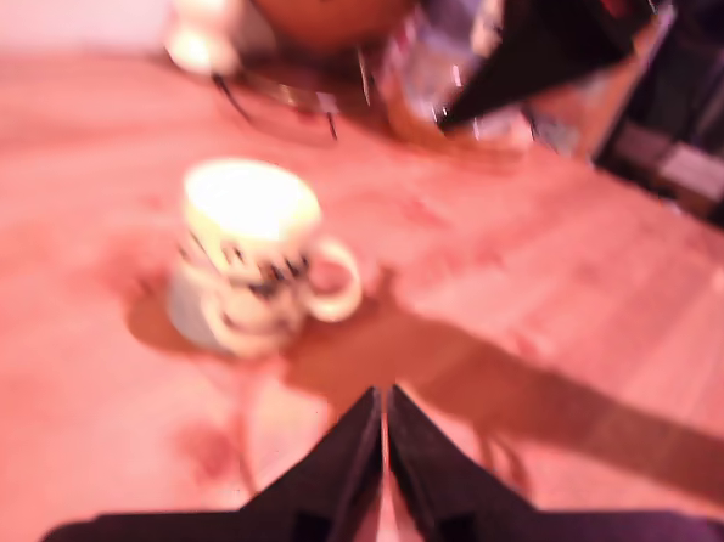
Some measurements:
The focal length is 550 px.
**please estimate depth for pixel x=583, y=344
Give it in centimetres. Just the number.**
41.5

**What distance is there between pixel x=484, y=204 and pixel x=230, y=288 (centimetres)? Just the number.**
36.4

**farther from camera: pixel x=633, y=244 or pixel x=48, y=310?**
pixel x=633, y=244

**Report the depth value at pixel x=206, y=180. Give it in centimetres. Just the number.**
30.7

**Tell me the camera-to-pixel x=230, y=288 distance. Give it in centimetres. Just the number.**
29.1

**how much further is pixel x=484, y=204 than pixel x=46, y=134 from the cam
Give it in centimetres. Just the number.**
11.0

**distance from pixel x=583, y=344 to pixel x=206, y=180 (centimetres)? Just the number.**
29.5

